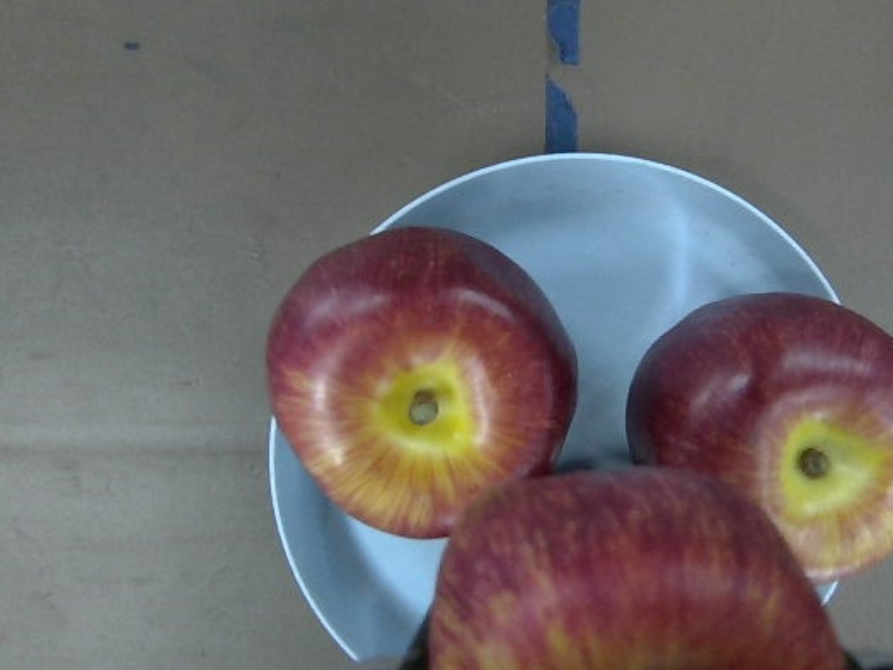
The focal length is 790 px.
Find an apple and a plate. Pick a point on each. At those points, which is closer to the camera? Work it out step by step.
Apple: pixel (421, 357), depth ≈ 17.8 cm
Plate: pixel (631, 241), depth ≈ 24.2 cm
Compare the depths: 17.8 < 24.2
Closer to the camera: apple
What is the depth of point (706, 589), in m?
0.111
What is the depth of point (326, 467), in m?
0.181
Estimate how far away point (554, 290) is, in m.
0.245
